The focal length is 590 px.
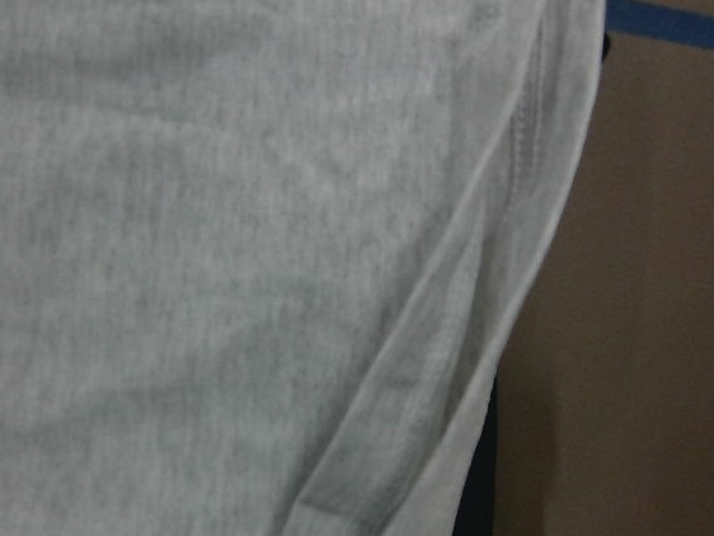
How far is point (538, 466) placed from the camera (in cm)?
15.6

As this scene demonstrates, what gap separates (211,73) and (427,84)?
0.054 metres

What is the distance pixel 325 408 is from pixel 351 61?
0.087m

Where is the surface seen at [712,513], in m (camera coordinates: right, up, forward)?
(0.101, -0.070, 0.165)

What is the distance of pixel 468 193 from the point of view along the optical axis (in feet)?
0.491

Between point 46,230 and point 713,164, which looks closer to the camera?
point 46,230

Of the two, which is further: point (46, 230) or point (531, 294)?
point (531, 294)

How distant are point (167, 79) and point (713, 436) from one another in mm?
176

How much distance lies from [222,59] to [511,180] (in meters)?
0.078

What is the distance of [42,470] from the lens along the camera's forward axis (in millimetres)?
134

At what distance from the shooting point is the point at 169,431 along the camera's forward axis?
0.459ft

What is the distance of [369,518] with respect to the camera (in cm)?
14.4

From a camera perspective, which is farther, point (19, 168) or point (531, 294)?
point (531, 294)

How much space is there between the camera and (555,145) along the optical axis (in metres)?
0.149

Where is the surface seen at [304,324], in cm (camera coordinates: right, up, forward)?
(-1.3, -1.4, 14.5)

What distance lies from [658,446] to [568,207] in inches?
2.81

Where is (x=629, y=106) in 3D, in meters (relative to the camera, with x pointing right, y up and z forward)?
(0.076, 0.045, 0.163)

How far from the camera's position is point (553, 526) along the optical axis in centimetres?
15.6

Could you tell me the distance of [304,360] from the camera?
0.145 metres

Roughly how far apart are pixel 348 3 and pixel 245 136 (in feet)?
0.142

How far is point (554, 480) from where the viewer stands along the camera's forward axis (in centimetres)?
15.7
